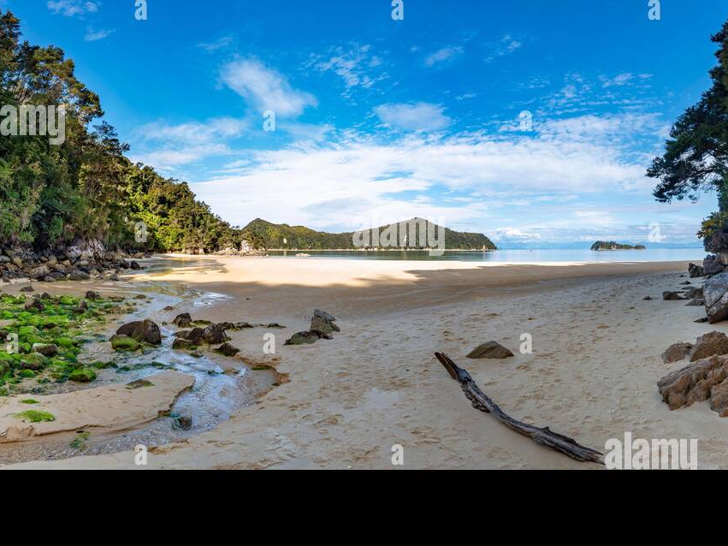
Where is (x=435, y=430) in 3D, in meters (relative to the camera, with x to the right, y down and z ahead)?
(0.98, 2.07, 5.67)

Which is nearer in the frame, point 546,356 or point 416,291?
point 546,356

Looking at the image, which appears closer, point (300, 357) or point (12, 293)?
point (300, 357)

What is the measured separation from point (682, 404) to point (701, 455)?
1.49 m

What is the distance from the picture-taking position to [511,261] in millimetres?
56663

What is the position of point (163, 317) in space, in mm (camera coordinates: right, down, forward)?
(-6930, 1556, 15945)

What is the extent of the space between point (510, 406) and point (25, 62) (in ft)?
192

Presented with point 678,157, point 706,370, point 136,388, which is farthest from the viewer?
point 678,157

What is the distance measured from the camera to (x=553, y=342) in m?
9.88

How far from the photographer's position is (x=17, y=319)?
43.6 ft

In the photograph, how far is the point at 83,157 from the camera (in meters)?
53.7

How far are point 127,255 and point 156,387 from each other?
65885mm

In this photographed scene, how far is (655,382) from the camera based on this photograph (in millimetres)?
6558

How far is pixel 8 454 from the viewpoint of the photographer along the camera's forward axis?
554cm

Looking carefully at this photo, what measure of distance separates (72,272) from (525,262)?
45.7 metres

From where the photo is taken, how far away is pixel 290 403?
713 centimetres

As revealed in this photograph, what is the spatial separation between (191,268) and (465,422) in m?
40.5

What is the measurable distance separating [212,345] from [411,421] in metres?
7.34

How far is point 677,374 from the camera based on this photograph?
20.0 ft

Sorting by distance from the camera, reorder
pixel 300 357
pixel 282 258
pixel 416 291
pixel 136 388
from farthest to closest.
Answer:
pixel 282 258, pixel 416 291, pixel 300 357, pixel 136 388

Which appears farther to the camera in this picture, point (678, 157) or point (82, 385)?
point (678, 157)

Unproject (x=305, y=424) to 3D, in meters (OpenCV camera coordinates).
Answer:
(-0.76, 2.10, 6.08)

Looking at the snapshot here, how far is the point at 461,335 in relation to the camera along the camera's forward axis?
11470mm
